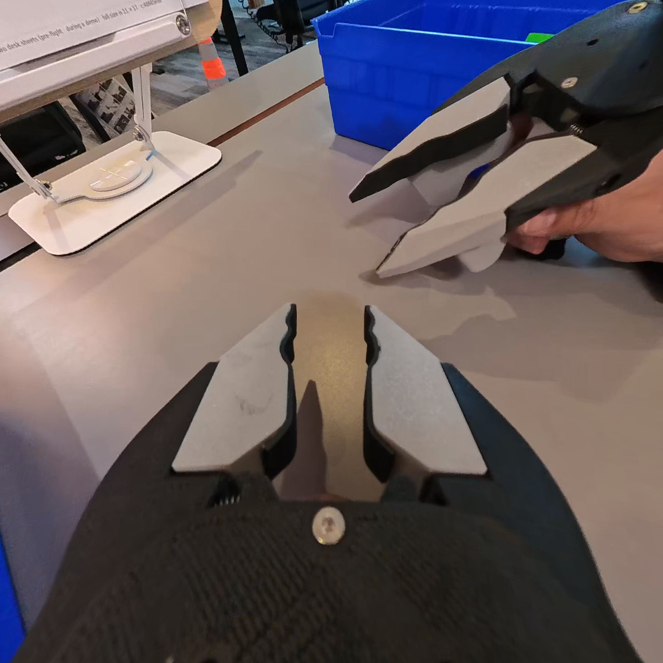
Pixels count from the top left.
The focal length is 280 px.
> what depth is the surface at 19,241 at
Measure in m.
Close to 0.304 metres.
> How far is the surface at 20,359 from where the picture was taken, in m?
I'd say 0.219 metres.
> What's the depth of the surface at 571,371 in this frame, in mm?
Maybe 171 millimetres.
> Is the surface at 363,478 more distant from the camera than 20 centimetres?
No.
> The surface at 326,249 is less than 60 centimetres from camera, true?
Yes.
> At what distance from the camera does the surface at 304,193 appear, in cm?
Estimated at 30.0 centimetres.
